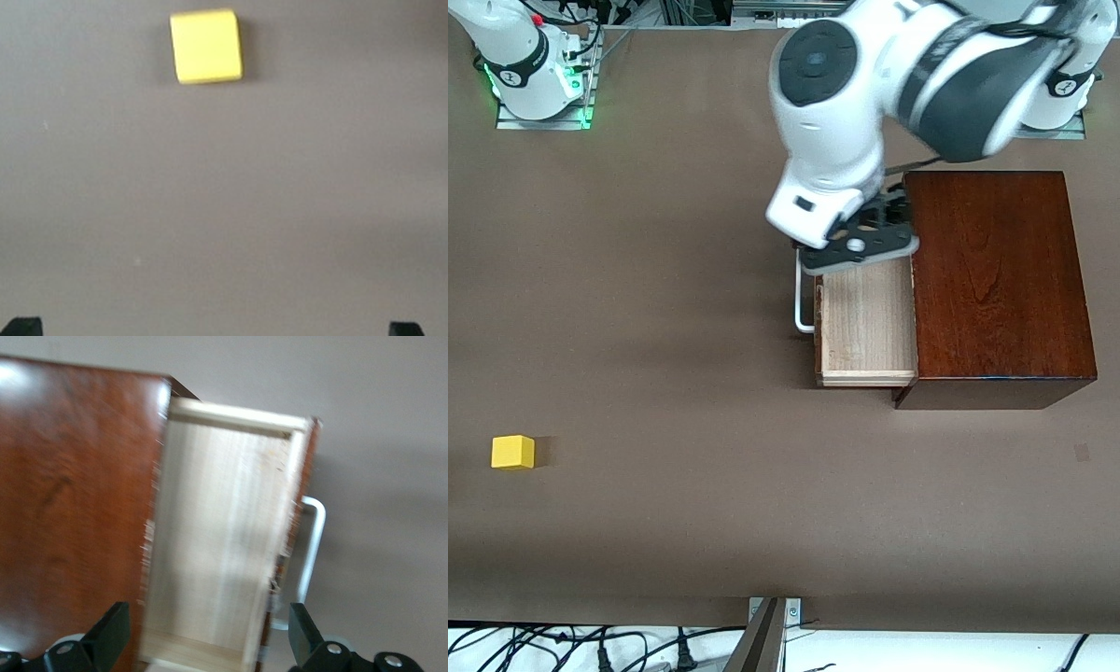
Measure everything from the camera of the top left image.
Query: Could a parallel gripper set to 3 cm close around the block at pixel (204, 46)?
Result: no
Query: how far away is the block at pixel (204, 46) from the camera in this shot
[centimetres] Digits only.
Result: 45.1
